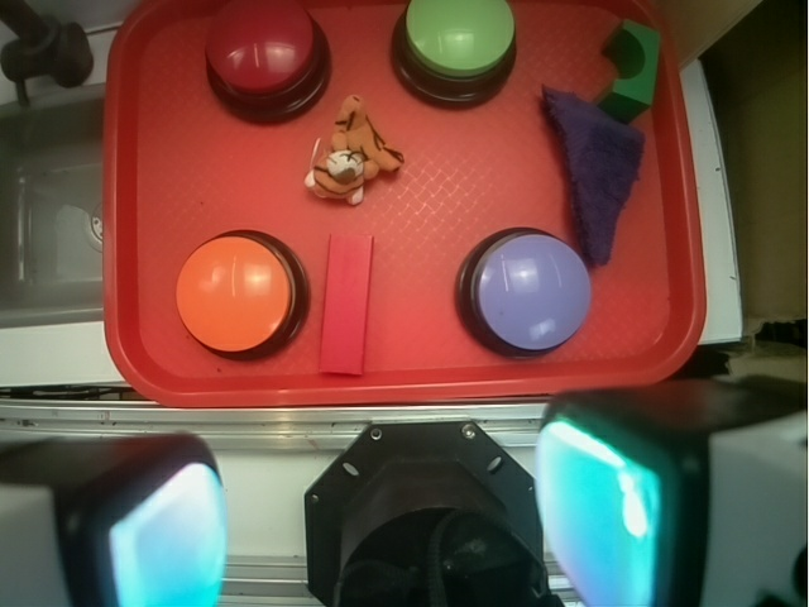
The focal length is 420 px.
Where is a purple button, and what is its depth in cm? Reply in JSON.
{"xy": [531, 287], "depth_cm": 25.7}
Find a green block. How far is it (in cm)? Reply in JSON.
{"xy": [631, 70], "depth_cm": 28.1}
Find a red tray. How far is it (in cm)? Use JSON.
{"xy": [140, 366], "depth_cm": 28.0}
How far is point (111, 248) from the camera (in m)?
0.277
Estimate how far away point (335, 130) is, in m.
0.264
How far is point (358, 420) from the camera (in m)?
0.284
